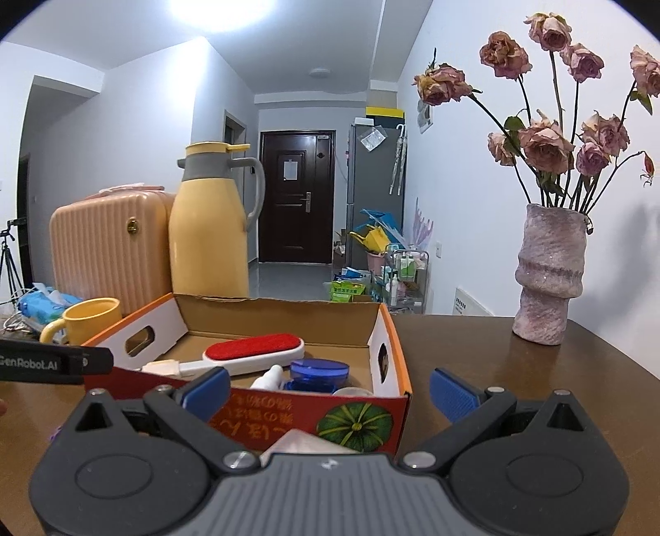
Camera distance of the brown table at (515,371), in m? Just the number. 0.375
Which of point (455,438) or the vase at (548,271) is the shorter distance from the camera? point (455,438)
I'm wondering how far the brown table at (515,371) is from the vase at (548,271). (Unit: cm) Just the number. 17.8
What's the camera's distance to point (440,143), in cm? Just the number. 168.0
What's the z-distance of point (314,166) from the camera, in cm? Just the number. 428.6
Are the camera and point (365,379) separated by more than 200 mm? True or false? true
